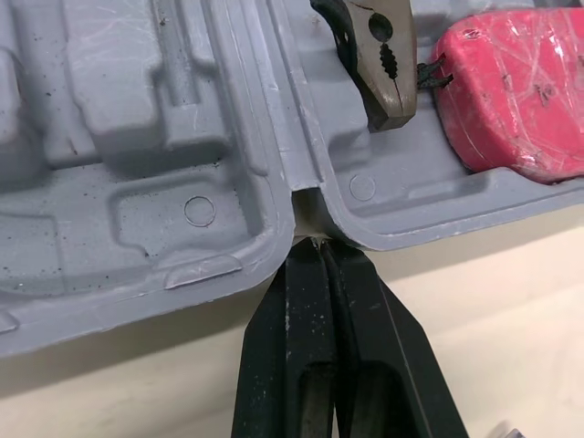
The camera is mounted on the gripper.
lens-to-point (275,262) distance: 0.08 metres.
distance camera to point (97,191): 0.09 metres.
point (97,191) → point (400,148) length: 0.08 metres.
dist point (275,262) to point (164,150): 0.04 metres.
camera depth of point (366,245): 0.08 metres.
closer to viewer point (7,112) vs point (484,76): Point (7,112).
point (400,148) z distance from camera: 0.11 metres.
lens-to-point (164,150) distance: 0.09 metres.
